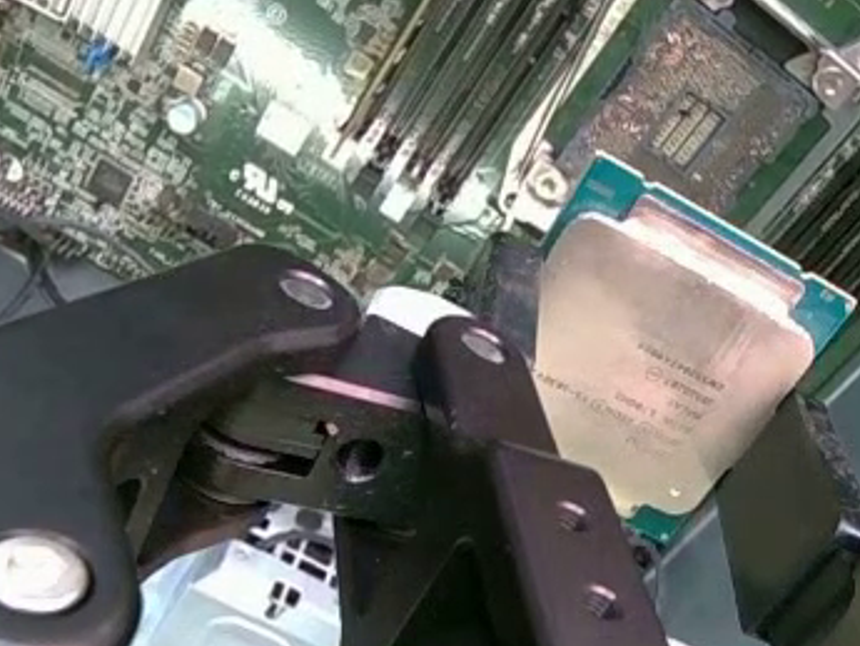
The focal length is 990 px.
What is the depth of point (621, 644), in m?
0.075
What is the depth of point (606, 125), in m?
0.282
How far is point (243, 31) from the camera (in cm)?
27.2
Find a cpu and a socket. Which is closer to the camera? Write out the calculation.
Cpu: at (676, 355), depth ≈ 14.6 cm
Socket: at (711, 91), depth ≈ 27.6 cm
Depths: 14.6 < 27.6
Answer: cpu
